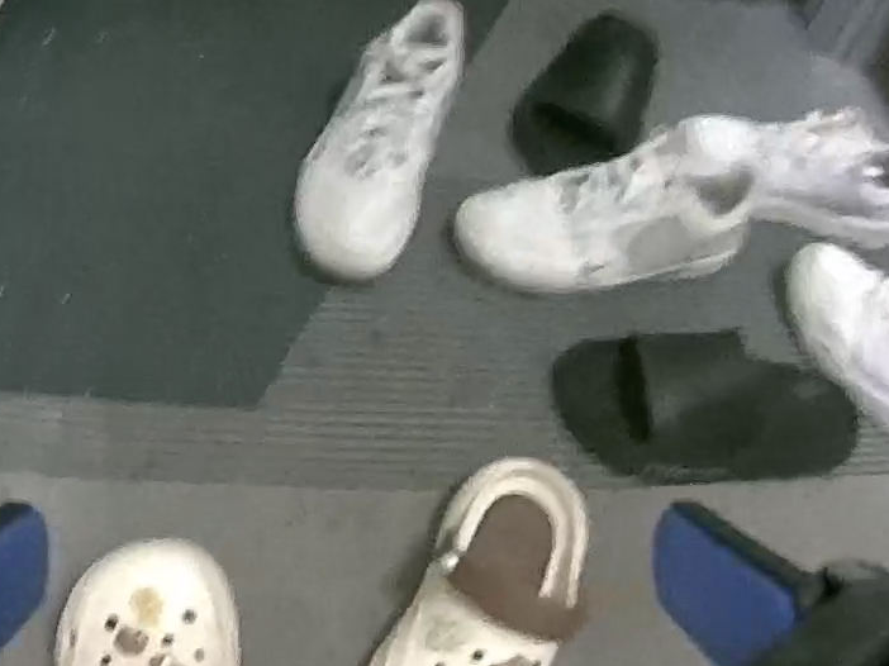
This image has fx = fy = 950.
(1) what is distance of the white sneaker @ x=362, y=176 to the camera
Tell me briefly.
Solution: Maybe 75.8 cm.
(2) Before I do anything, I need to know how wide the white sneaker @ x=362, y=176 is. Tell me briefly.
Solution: About 9.1 cm.
